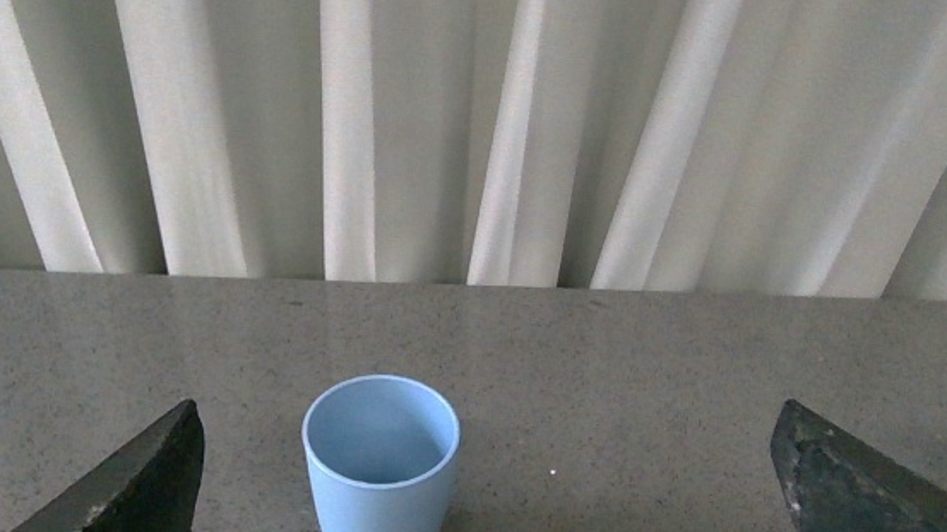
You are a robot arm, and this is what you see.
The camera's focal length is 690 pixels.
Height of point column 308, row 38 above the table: 8.8 inches.
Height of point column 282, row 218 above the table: 2.2 inches.
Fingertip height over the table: 10.8 inches.
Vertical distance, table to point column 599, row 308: 0.0 inches.
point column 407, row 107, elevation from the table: 6.9 inches.
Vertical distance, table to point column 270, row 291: 0.0 inches.
